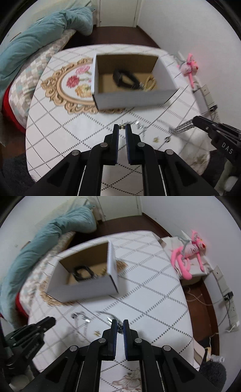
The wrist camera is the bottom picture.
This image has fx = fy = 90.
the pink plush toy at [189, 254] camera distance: 47.9 centimeters
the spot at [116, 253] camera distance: 27.7 centimeters
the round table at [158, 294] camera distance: 19.5 centimeters
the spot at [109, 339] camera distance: 7.8 centimeters
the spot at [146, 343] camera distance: 6.7 centimeters
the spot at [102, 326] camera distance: 19.0 centimeters
